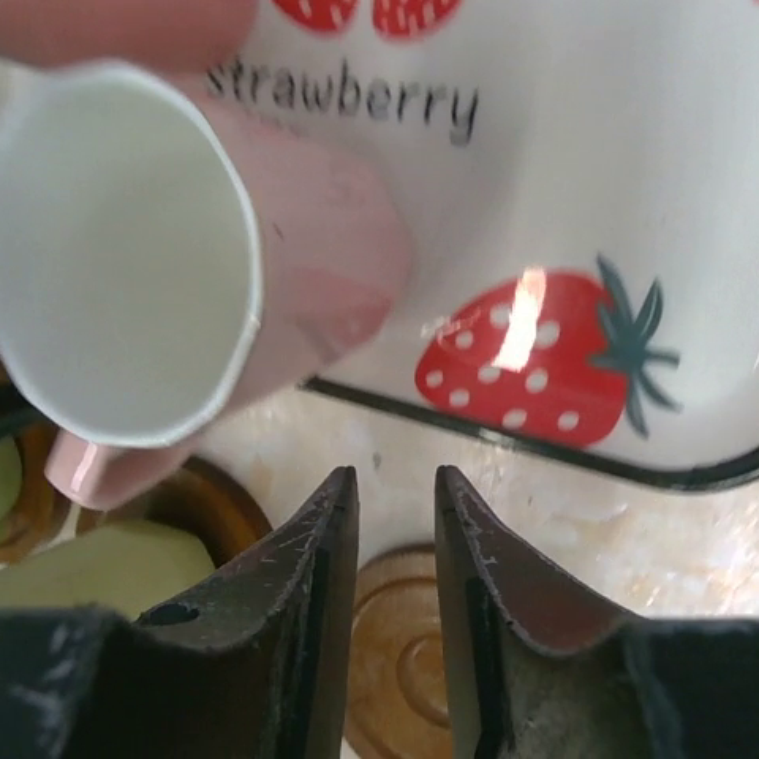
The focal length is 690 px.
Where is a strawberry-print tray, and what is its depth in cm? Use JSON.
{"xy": [649, 165], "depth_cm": 21.0}
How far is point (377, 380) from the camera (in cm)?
25.5
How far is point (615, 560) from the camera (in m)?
0.241
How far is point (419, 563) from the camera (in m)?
0.258
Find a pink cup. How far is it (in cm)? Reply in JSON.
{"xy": [193, 245], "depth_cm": 19.9}
